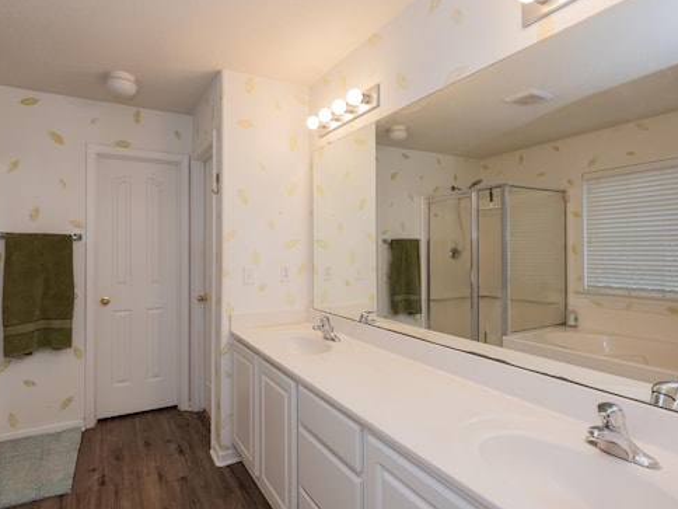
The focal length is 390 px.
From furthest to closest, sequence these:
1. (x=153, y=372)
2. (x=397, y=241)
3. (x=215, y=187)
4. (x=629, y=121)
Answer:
(x=153, y=372) → (x=215, y=187) → (x=397, y=241) → (x=629, y=121)

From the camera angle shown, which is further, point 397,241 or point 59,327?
point 59,327

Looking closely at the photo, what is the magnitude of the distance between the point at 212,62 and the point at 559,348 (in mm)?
2166

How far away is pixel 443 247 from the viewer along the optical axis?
168 centimetres

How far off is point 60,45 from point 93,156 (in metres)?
0.87

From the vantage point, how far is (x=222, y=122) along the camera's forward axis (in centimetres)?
224

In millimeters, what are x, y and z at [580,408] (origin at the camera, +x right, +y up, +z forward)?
(661, -426, 1159)

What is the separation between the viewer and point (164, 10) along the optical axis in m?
1.67

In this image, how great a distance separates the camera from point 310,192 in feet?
8.33

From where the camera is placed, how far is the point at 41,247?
2.39 metres

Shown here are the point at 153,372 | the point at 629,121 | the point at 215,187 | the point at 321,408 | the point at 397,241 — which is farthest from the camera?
the point at 153,372

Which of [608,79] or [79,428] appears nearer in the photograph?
[608,79]

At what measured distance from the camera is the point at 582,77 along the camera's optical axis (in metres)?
1.21

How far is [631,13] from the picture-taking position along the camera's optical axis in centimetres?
108

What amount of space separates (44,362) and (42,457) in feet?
2.00

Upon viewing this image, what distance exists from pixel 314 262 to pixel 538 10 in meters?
1.68

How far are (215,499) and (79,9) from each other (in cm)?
242

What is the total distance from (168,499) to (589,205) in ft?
7.32

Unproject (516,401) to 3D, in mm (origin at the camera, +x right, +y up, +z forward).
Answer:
(549, -462, 1296)

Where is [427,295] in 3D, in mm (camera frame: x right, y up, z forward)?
(376, -175, 1743)

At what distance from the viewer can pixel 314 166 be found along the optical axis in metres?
2.48

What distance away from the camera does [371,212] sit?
6.70 feet

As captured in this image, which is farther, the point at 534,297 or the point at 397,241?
the point at 397,241
